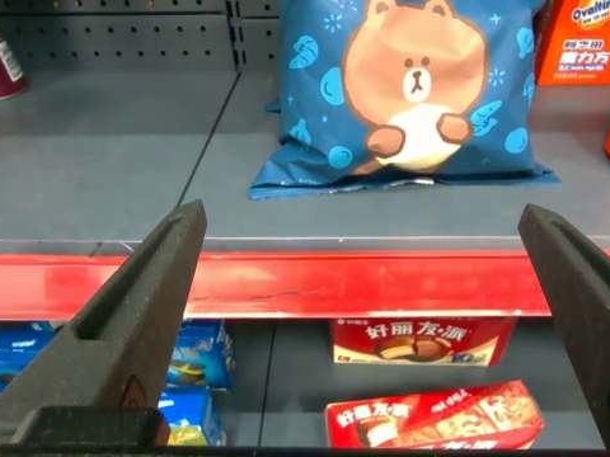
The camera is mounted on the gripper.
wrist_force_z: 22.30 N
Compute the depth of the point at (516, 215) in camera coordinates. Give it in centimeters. 24.3 cm
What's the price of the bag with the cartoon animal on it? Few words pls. Can't tell from the photo.
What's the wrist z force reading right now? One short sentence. The wrist z force reads 22.30 N.
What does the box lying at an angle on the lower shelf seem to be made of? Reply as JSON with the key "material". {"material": "cardboard"}
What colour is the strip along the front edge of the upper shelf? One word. Red
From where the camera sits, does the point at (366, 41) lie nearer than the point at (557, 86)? yes
